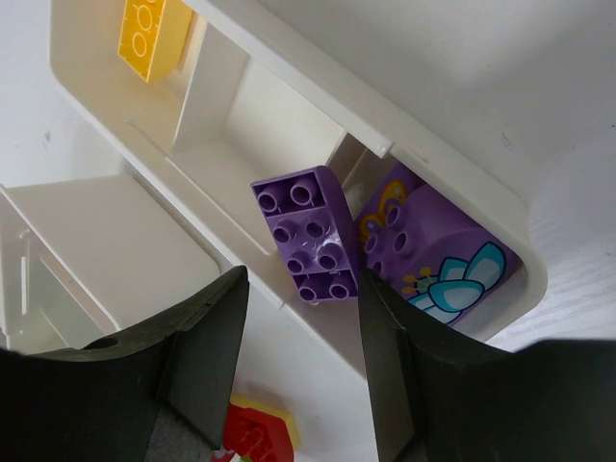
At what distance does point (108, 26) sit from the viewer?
22.3 centimetres

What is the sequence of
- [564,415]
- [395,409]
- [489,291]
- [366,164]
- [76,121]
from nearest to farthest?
1. [564,415]
2. [395,409]
3. [489,291]
4. [366,164]
5. [76,121]

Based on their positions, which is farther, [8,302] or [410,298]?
[8,302]

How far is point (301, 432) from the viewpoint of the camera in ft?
1.03

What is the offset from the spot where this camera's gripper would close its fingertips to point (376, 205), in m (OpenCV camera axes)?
(0.032, -0.029, 0.015)

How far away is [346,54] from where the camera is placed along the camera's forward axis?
184 millimetres

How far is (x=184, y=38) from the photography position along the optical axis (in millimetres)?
223

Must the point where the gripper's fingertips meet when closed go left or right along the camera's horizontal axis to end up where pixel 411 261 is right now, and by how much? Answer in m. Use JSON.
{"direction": "right", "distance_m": 0.040}

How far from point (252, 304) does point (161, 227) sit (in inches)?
3.59

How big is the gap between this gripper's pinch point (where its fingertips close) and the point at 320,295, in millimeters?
22

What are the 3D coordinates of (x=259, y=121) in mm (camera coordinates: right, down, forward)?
(-34, -63, 222)

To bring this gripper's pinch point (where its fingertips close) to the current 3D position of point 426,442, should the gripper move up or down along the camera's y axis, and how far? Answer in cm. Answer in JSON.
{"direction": "down", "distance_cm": 1.8}

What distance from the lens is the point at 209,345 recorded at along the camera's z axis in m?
0.10

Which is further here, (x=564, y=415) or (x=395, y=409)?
(x=395, y=409)

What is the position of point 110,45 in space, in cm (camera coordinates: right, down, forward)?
(-12.8, -11.3, 23.1)

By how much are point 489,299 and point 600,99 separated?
8.6cm

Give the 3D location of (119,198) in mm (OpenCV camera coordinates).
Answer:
(-151, -23, 287)

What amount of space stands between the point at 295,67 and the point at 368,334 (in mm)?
94

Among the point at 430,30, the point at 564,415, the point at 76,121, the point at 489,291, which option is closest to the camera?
the point at 564,415

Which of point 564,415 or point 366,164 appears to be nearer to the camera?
point 564,415

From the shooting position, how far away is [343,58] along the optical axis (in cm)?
18.5

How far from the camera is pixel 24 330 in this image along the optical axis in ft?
1.25

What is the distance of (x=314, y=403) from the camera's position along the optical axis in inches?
11.50

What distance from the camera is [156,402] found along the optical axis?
0.07m

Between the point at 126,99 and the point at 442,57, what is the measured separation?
18.2cm

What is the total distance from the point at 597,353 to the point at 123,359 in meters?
0.06

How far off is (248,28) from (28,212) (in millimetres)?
193
